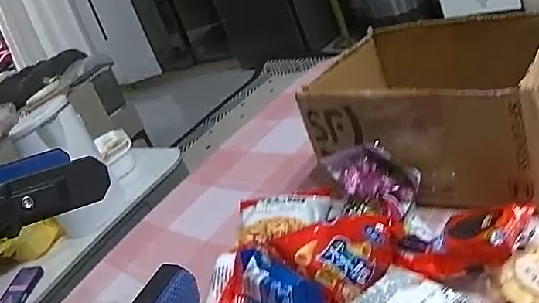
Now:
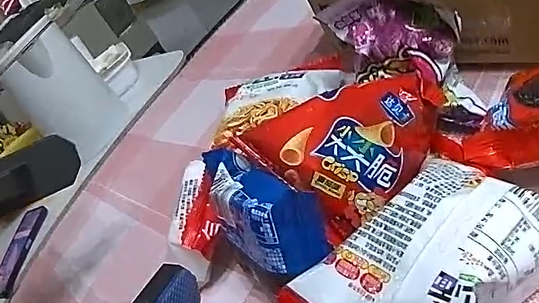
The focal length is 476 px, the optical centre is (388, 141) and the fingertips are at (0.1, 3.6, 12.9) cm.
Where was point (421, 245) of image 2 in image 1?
out of view
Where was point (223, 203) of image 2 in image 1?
[253, 284]
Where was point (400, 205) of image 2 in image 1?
[371, 292]
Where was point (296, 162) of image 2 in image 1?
[305, 263]
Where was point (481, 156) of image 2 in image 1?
[424, 268]
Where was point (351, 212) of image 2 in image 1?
[339, 296]
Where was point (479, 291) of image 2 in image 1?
out of view
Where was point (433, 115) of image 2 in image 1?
[396, 241]
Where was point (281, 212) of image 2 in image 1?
[295, 292]
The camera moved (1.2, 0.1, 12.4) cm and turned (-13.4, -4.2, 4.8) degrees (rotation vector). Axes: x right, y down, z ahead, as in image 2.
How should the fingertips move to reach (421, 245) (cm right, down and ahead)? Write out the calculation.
Match in image 1: out of view, so can't triangulate
Depth ≈ 16.0 cm
Right of the camera = (x − centre x) × depth / focal length = (421 − 388) × 16.0 / 476 = 1.1 cm
Down from the camera = (y − centre y) × depth / focal length = (245 − 141) × 16.0 / 476 = 3.5 cm
From the fingertips = (right, down, depth) − fingertips = (1.1, 3.5, 16.0) − (0.1, 3.6, 12.9) = (1.0, -0.1, 3.1) cm
Between the fingers? no
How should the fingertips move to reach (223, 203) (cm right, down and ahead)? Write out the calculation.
Match in image 1: (253, 284)
Lens distortion: large, but it mostly cancels out here
Corrected for the turn = (253, 284) rotated by (13.4, 4.2, -4.8) degrees = (302, 176)
Shift in x = 302 − 223 = 79 px
Pixels from centre = 302 − 388 = -86 px
Depth = (focal length × move right − pixels from centre × move ahead) / shift = (476 × 1.2 − (-86) × 12.4) / 79 = (571.2 − (-1066.4)) / 79 = 1637.6 / 79 = 20.7 cm
Right of the camera ≈ -7.6 cm
Down from the camera ≈ 2.8 cm
From the fingertips = (right, down, depth) − fingertips = (-7.6, 2.8, 20.7) − (0.1, 3.6, 12.9) = (-7.7, -0.8, 7.8) cm
Between the fingers? no
